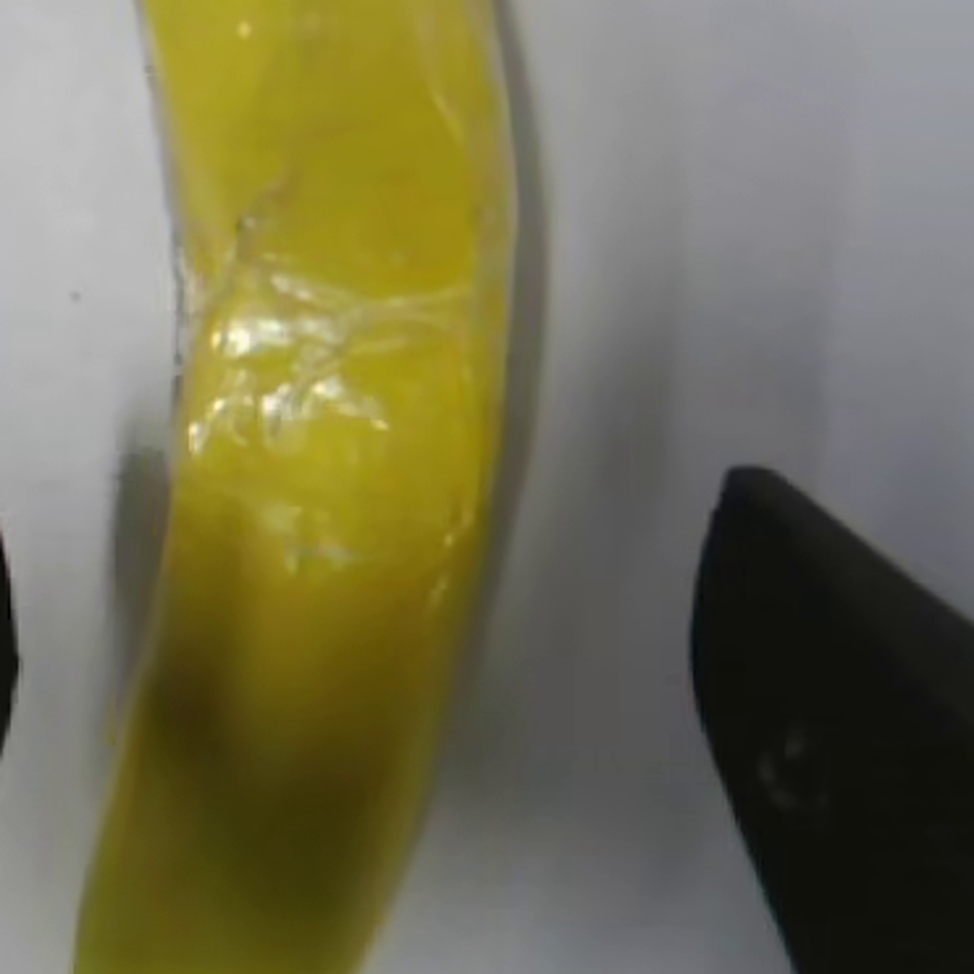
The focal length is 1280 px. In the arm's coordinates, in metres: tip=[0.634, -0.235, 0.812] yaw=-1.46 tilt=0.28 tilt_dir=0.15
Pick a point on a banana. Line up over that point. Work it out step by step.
Banana: pixel (329, 392)
Where the gripper would land: (361, 590)
Offset right in the image: about -0.003 m
Offset up in the image: about 0.020 m
Image right, in the arm's axes = (cos(yaw), sin(yaw)) = (cos(-1.46), sin(-1.46)) = (0.111, -0.994)
Image up, in the arm's axes = (-sin(yaw), cos(yaw)) = (0.994, 0.111)
Move = offset right * image right + offset up * image up = -0.003 * (0.111, -0.994) + 0.020 * (0.994, 0.111) = (0.020, 0.005) m
Target = tip + move = (0.634, -0.235) + (0.020, 0.005) = (0.654, -0.230) m
Length of the move = sqrt(0.020^2 + 0.005^2) = 0.021 m
Already lined up (within 0.02 m)? 0.021 >= 0.02, so no
